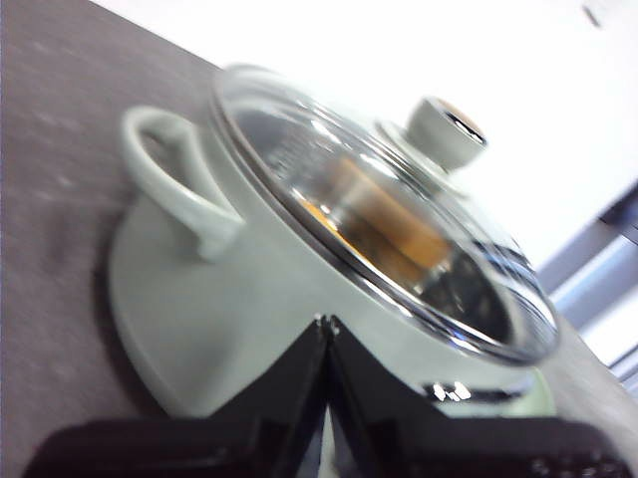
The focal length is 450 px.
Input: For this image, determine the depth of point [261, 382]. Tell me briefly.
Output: Close to 0.091 m.
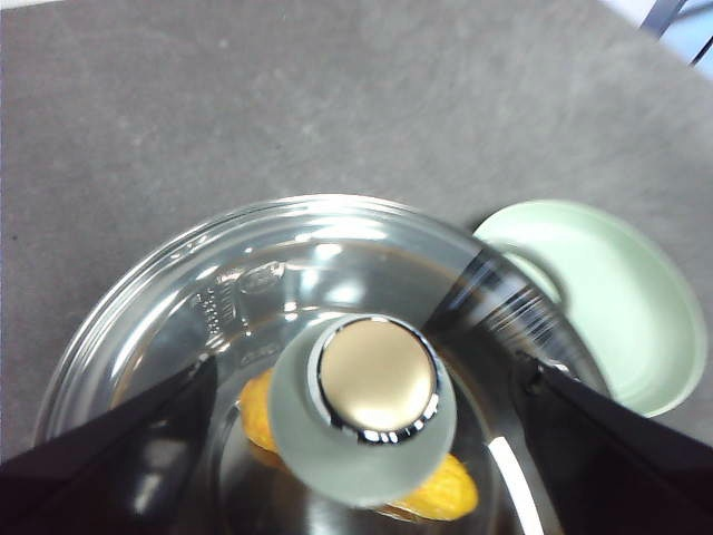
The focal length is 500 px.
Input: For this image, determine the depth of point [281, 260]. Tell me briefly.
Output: Close to 0.277 m.
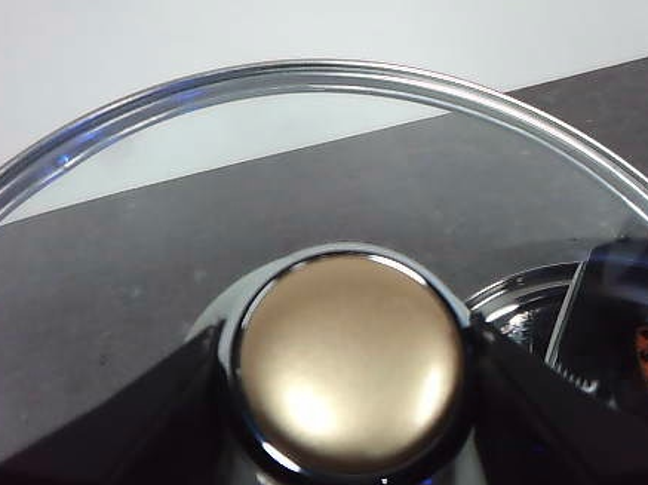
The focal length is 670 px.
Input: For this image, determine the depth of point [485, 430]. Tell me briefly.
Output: Close to 0.120 m.
